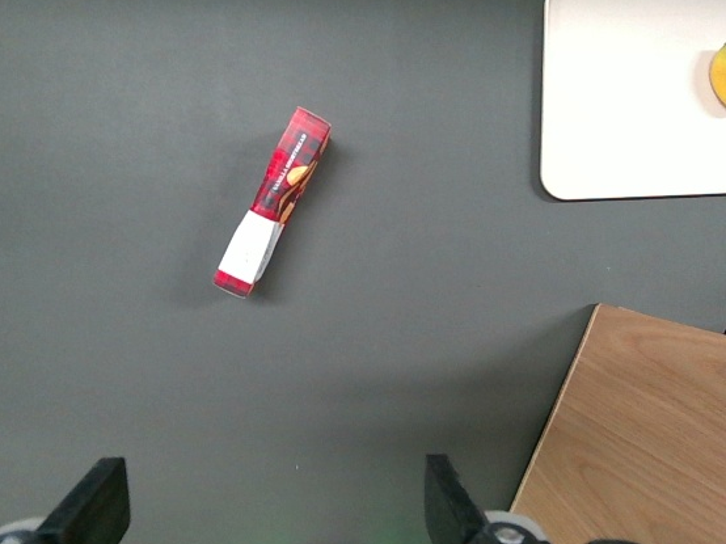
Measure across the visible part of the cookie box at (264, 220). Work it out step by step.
True size ~ 20.9 cm
Endpoints: (229, 293), (316, 115)
Size in the image = sqrt((316 - 229)**2 + (293 - 115)**2) = 198 px
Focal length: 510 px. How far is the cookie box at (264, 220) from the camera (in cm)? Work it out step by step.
Depth = focal length * true size / size in the image = 510 * 20.9 / 198 = 53.8 cm
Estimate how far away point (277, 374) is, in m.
0.672
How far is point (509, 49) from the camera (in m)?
0.616
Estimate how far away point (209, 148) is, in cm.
62.8
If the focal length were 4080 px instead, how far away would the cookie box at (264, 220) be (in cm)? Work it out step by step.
Depth = focal length * true size / size in the image = 4080 * 20.9 / 198 = 430.7 cm
